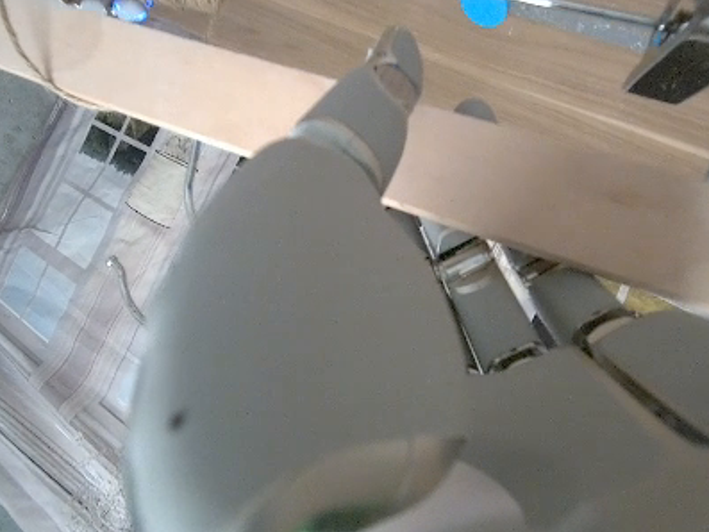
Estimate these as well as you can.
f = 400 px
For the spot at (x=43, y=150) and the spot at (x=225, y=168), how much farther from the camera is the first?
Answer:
The spot at (x=43, y=150) is more remote from the camera than the spot at (x=225, y=168) by 15.5cm.
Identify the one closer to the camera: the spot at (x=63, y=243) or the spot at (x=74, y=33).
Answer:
Between the spot at (x=63, y=243) and the spot at (x=74, y=33), the one that comes first in depth is the spot at (x=74, y=33).
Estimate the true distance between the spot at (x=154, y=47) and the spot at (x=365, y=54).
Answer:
The real-world distance between the spot at (x=154, y=47) and the spot at (x=365, y=54) is approximately 42.1cm.
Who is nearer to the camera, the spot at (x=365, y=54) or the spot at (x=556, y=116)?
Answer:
Between the spot at (x=365, y=54) and the spot at (x=556, y=116), the one that comes first in depth is the spot at (x=556, y=116).
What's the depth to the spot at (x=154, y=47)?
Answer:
Relative to the camera, the spot at (x=154, y=47) sits at a depth of 15.6cm.
